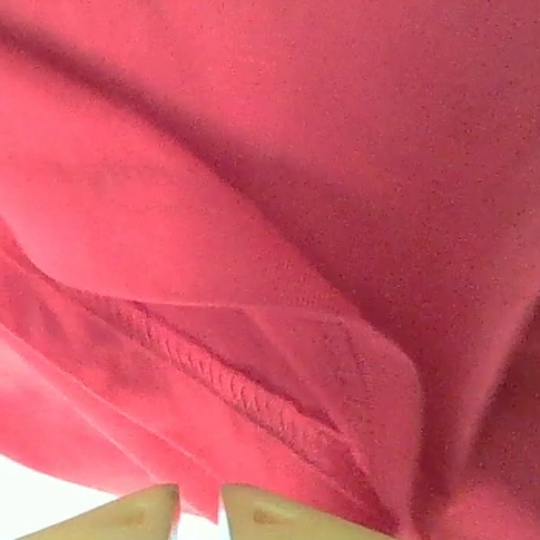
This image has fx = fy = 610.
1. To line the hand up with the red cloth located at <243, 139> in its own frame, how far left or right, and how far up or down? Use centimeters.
It's 0.8 cm to the right and 4.8 cm up.
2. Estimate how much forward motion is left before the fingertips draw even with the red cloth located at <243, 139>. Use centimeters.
About 4.1 cm, forward only.
